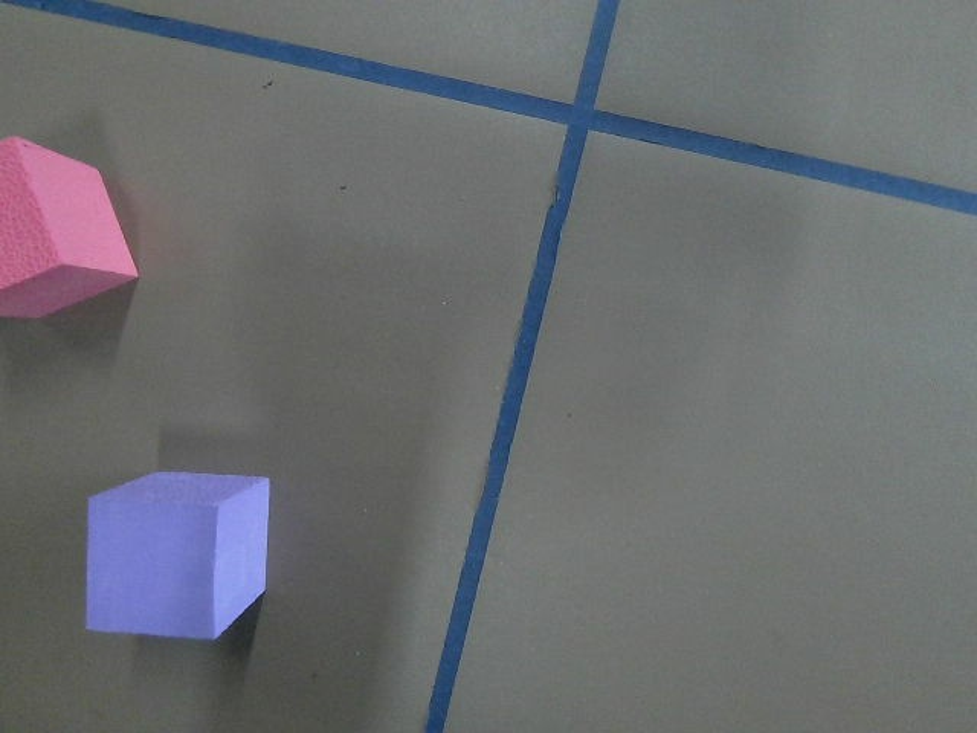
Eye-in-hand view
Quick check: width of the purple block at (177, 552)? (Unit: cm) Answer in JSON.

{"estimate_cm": 8.3}

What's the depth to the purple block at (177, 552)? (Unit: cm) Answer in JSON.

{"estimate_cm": 30.3}

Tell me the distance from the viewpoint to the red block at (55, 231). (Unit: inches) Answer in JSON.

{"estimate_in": 12.2}

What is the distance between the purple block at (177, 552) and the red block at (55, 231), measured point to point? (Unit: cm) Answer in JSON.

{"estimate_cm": 15.0}

